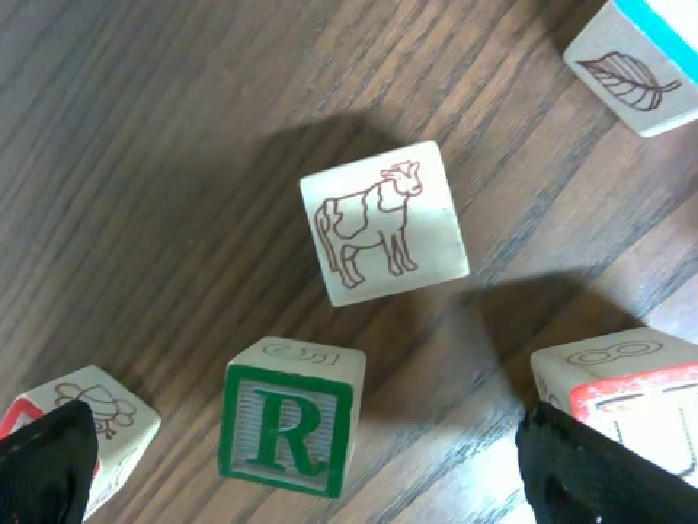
Fingertips: closer than 5cm to the red-lettered block at (x=642, y=384)? Write 1 for yes and 0 for no.

0

Quick one: lateral offset from the jaws to the cube at (x=293, y=387)?

The lateral shift required before the jaws line up with the cube at (x=293, y=387) is 0.1cm left.

Vertical offset of the cube at (x=293, y=387) w.r.t. gripper axis, tool frame.

To bring the jaws onto the cube at (x=293, y=387) vertically in the wrist view, the gripper should travel 0.1cm up.

Would a 3cm advance of the TCP along its approach vector fall short of the cube at (x=293, y=387)? Write 1 for yes and 0 for no.

0

